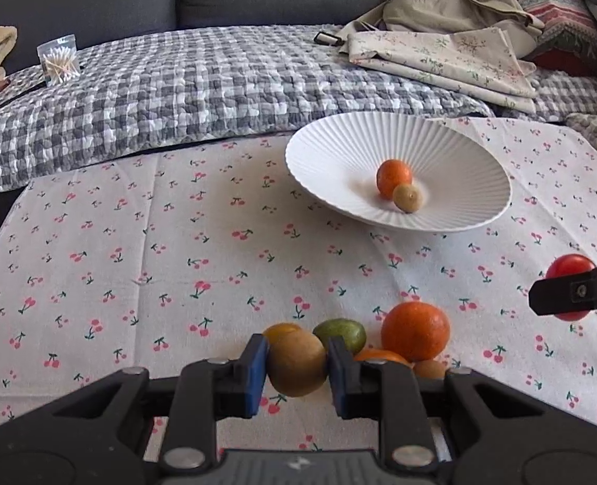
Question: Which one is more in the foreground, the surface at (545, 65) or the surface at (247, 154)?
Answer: The surface at (247, 154)

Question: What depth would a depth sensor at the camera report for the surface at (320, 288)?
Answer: Around 28.6 cm

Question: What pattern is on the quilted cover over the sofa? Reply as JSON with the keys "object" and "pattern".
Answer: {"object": "quilted sofa cover", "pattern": "checkered"}

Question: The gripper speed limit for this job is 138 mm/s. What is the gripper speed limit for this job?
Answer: 138 mm/s

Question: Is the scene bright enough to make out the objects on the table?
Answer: Yes, the scene is well lit and the objects on the table are easy to make out.

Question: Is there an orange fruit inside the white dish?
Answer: Yes, there is one.

